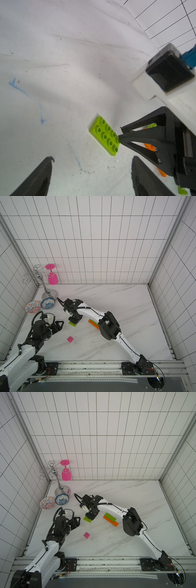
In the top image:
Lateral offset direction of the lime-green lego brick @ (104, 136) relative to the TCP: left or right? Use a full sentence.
To bring the tool in line with the lime-green lego brick @ (104, 136), nudge it right.
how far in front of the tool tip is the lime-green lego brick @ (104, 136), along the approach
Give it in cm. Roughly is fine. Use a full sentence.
The remaining forward travel before the fingers are even with the lime-green lego brick @ (104, 136) is 8 centimetres.
